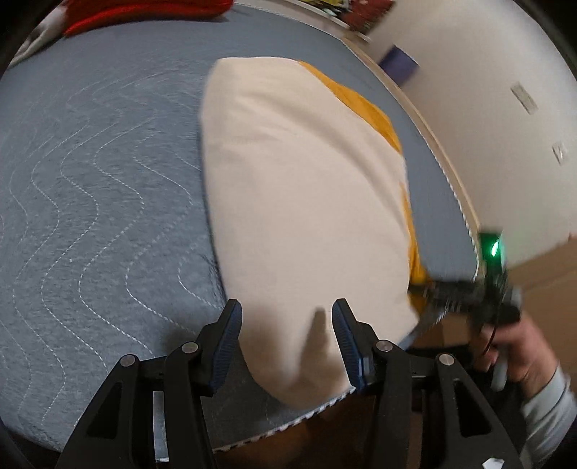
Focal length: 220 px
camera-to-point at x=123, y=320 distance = 6 inches
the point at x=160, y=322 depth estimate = 6 inches
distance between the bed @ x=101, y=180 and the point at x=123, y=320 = 6 inches
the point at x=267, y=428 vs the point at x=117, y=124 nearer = The point at x=267, y=428
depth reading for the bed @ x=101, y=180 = 7 inches
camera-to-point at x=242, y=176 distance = 7 inches
